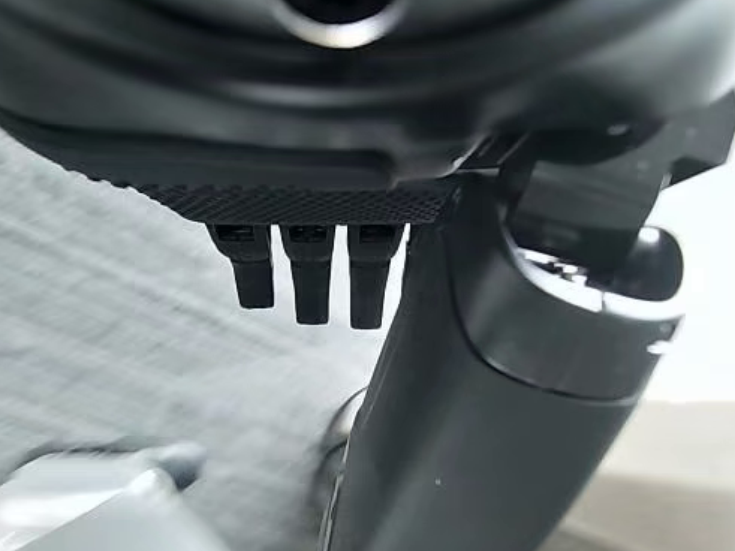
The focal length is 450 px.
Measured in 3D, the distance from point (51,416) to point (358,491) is 565 millimetres.
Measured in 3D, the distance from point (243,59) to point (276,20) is 5 millimetres.
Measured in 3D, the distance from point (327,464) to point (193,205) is 618 millimetres.
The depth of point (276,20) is 43 millimetres.
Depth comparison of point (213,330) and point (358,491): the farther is point (213,330).
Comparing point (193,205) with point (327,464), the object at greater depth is point (327,464).
